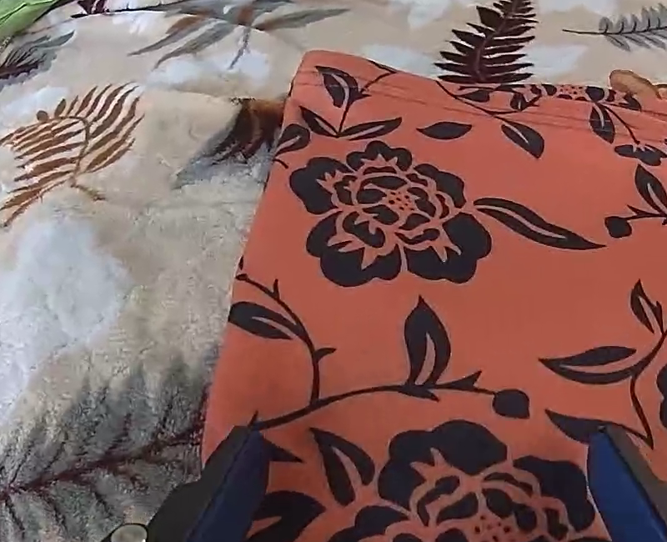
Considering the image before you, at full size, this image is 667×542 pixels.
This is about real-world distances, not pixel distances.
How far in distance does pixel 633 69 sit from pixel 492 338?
273 millimetres

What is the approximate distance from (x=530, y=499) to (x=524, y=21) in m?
0.354

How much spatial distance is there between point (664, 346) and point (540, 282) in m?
0.049

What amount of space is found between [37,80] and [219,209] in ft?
1.021

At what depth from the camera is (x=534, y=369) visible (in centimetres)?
14.5

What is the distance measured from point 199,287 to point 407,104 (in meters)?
0.125

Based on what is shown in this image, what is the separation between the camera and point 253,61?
32.8cm

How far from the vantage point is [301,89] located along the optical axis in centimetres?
23.6

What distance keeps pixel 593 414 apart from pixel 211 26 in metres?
0.376

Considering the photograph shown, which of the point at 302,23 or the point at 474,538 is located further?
the point at 302,23

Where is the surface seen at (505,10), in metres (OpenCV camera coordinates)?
(0.130, -0.213, 0.359)

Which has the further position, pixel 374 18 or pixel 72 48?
pixel 72 48

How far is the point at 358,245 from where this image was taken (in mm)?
181

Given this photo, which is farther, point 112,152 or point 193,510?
point 112,152

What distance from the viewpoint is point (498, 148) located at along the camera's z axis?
21.1cm

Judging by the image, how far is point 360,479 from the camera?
13.2 centimetres

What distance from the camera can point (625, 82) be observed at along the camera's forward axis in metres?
0.250

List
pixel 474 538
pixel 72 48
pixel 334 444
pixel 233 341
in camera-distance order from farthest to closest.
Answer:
pixel 72 48 > pixel 233 341 > pixel 334 444 > pixel 474 538

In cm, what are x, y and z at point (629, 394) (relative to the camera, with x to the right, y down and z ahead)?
(8.7, 3.7, 13.1)

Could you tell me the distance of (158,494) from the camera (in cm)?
15.5

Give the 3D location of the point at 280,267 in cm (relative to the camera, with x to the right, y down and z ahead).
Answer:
(-1.9, -0.1, 17.9)

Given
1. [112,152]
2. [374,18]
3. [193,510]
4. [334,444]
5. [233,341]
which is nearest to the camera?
[193,510]

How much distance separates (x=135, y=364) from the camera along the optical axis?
0.187 meters
